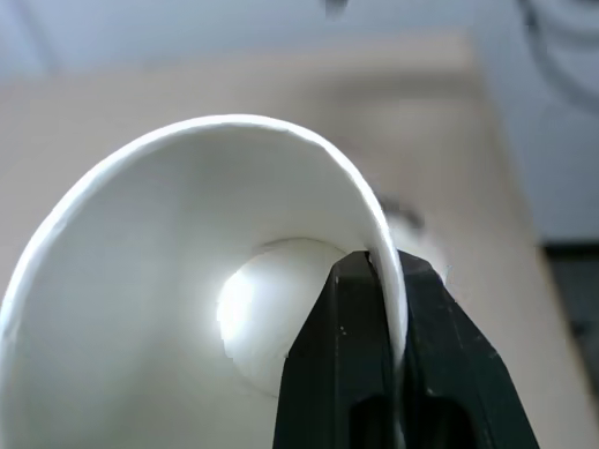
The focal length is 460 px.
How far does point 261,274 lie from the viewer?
0.132 meters

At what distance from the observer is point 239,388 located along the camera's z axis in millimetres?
124

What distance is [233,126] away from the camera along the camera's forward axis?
74mm

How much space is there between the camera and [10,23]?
0.931 m

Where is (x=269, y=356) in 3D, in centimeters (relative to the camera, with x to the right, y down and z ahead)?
(-0.8, 3.6, 12.6)

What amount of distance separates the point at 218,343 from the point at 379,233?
0.075 metres

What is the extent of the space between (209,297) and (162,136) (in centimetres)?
6.6

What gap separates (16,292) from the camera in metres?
0.071

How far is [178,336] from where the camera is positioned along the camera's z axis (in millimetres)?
120

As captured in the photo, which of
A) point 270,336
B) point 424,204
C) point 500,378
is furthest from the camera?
point 424,204

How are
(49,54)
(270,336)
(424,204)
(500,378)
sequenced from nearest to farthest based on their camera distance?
(500,378)
(270,336)
(424,204)
(49,54)

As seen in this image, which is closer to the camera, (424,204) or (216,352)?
(216,352)

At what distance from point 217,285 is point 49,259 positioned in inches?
2.45

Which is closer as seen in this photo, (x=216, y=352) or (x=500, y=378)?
(x=500, y=378)

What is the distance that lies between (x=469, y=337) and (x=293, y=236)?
0.235 feet

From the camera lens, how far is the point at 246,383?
0.414 ft

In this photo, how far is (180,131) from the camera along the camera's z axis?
2.90 inches

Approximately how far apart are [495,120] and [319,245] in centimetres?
41.0

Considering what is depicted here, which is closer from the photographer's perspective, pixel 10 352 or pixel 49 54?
pixel 10 352

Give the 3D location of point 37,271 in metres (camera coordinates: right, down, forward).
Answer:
(-0.040, 0.007, 0.072)

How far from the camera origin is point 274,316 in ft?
0.419

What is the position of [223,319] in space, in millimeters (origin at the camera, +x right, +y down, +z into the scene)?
(-22, 27, 132)
